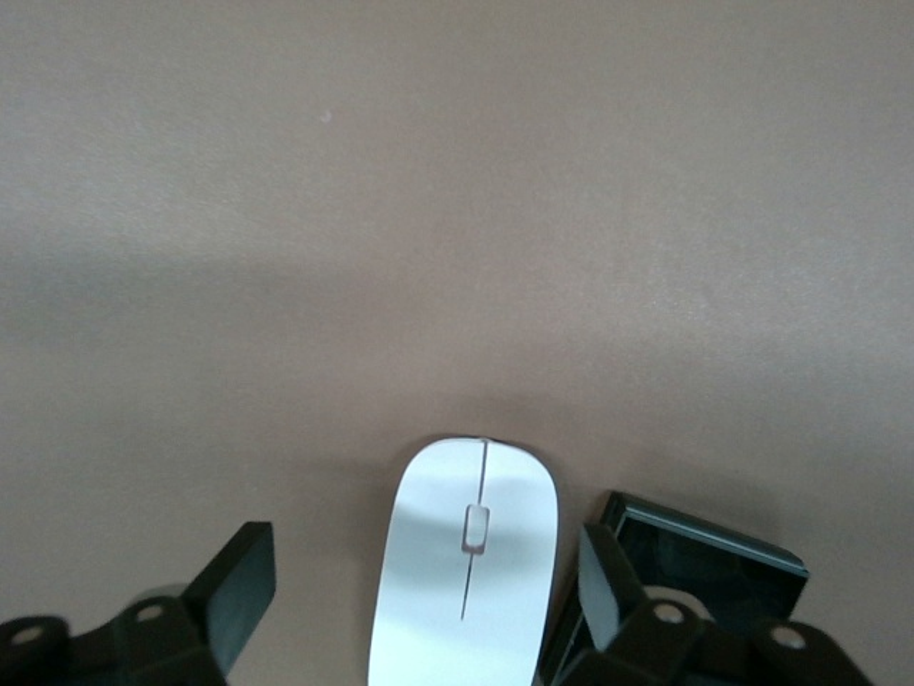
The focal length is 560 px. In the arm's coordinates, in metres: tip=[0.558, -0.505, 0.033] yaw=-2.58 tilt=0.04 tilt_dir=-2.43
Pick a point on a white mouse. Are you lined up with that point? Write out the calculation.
White mouse: at (466, 572)
Spot straight below the gripper: (427, 540)
Offset right in the image ≈ 0.012 m
Offset up in the image ≈ -0.010 m
Image right, in the arm's axes = (cos(yaw), sin(yaw)) = (cos(-2.58), sin(-2.58)) = (-0.846, -0.533)
Image up, in the arm's axes = (-sin(yaw), cos(yaw)) = (0.533, -0.846)
Move = offset right × image right + offset up × image up = 0.012 × (-0.846, -0.533) + (-0.010) × (0.533, -0.846) = (-0.015, 0.002) m
New position = tip + move = (0.558, -0.505) + (-0.015, 0.002) = (0.543, -0.503) m
Length of the move = √((-0.015)² + 0.002²) = 0.015 m
Lined up (within 0.02 m)? 0.015 < 0.02, so yes
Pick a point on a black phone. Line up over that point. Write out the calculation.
Black phone: at (709, 560)
Spot straight below the gripper: (427, 540)
Offset right in the image ≈ 0.096 m
Offset up in the image ≈ -0.014 m
Image right, in the arm's axes = (cos(yaw), sin(yaw)) = (cos(-2.58), sin(-2.58)) = (-0.846, -0.533)
Image up, in the arm's axes = (-sin(yaw), cos(yaw)) = (0.533, -0.846)
Move = offset right × image right + offset up × image up = 0.096 × (-0.846, -0.533) + (-0.014) × (0.533, -0.846) = (-0.089, -0.039) m
New position = tip + move = (0.558, -0.505) + (-0.089, -0.039) = (0.469, -0.544) m
Length of the move = √((-0.089)² + (-0.039)²) = 0.097 m
Lined up before the move (within 0.02 m)? 0.097 ≥ 0.02, so no
